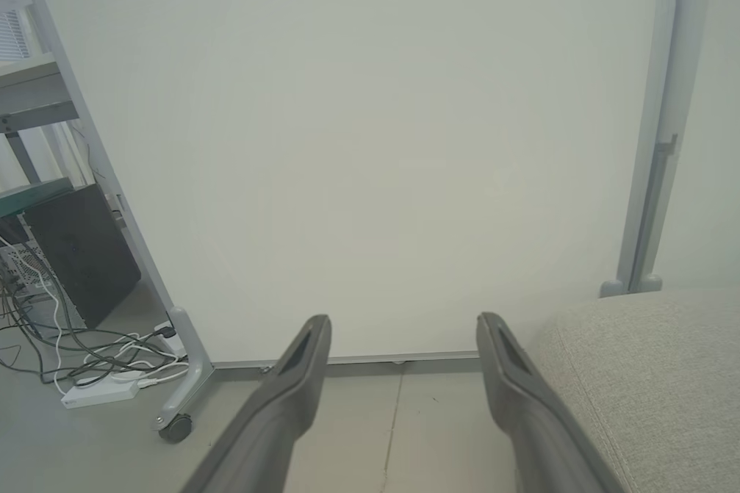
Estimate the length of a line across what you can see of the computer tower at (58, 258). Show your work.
Real span ≈ 45.7 cm
Endpoints: (33, 205), (91, 328)
Span in pixels = sqrt((91 - 33)^2 + (328 - 205)^2) = 136 px
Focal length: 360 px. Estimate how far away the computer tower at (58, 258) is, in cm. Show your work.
Depth = focal length * real span / span in pixels = 360 * 45.7 / 136 = 121.0 cm
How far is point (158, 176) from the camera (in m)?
0.686
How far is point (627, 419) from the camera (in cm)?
29.7
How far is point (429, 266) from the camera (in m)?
0.739
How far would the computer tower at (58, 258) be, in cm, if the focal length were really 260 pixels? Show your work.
Depth = focal length * real span / span in pixels = 260 * 45.7 / 136 = 87.4 cm
